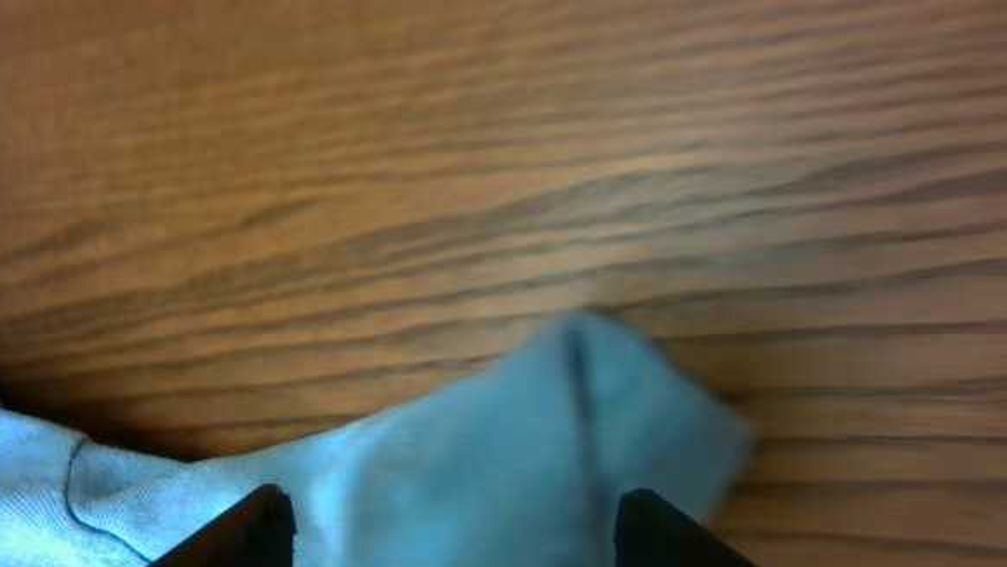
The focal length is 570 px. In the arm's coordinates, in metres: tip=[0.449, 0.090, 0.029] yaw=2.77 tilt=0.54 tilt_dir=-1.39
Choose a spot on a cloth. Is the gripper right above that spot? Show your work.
Cloth: pixel (454, 494)
Spot straight below the gripper: (494, 472)
Error right in the picture ≈ -0.010 m
Error up in the picture ≈ -0.006 m
Picture right, in the arm's axes = (cos(yaw), sin(yaw)) = (cos(2.77), sin(2.77)) = (-0.932, 0.363)
Picture up, in the arm's axes = (-sin(yaw), cos(yaw)) = (-0.363, -0.932)
Move = error right × picture right + error up × picture up = -0.010 × (-0.932, 0.363) + (-0.006) × (-0.363, -0.932) = (0.011, 0.002) m
Goal = tip + move = (0.449, 0.090) + (0.011, 0.002) = (0.460, 0.092) m
Distance to move = √(0.011² + 0.002²) = 0.011 m
Lined up (within 0.02 m)? 0.011 < 0.02, so yes
